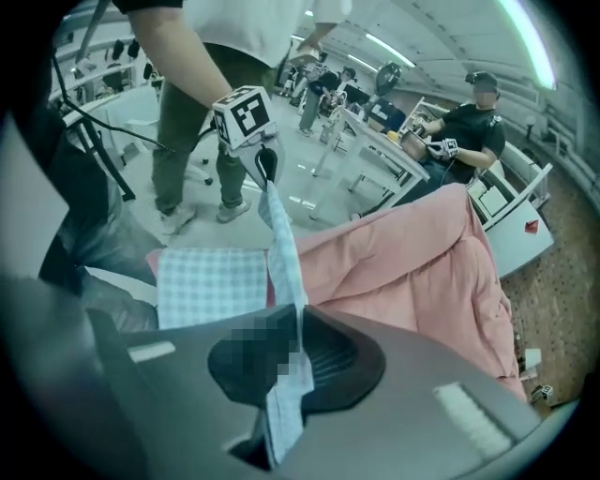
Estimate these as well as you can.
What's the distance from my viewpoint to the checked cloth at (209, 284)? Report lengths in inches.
about 7.8in
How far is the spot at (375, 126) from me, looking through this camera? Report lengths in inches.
about 26.8in
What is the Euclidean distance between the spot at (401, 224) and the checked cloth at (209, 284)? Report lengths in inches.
about 14.5in
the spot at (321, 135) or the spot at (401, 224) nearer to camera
the spot at (401, 224)
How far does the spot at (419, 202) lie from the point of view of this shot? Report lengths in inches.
about 9.9in
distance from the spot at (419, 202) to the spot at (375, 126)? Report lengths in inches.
about 29.6in
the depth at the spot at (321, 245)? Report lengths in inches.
about 10.6in
